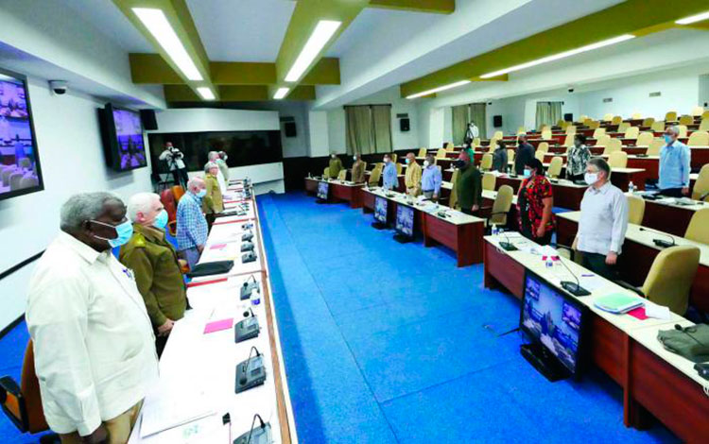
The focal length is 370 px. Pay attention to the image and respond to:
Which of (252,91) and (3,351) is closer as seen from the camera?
(3,351)

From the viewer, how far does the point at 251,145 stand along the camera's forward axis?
497 inches

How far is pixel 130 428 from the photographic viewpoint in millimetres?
1775

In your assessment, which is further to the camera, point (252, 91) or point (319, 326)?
point (252, 91)

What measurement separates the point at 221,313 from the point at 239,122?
10529 millimetres

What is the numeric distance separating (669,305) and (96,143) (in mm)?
8195

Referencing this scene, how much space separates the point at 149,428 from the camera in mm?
1650

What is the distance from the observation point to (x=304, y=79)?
8.31 meters

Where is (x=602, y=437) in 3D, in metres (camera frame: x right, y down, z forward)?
(1.58, 1.38, 2.35)

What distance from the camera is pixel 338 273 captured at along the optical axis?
18.0 ft

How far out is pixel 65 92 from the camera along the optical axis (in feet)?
17.5

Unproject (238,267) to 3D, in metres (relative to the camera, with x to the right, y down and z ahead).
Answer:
(-1.16, 0.46, 3.69)

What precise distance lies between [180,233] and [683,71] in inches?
636

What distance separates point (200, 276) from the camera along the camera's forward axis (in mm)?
3449

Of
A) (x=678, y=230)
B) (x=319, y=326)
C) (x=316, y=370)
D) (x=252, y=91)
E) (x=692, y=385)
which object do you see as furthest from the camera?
(x=252, y=91)

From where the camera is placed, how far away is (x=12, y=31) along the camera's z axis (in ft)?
11.0

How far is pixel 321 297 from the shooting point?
4723mm

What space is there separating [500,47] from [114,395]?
338 inches

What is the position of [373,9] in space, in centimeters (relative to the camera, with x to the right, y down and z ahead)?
(27, -299, 518)

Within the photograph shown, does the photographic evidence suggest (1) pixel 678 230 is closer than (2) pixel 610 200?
No

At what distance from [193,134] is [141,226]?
977cm

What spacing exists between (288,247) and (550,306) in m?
4.95

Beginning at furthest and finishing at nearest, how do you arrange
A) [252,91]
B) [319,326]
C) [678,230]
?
1. [252,91]
2. [678,230]
3. [319,326]
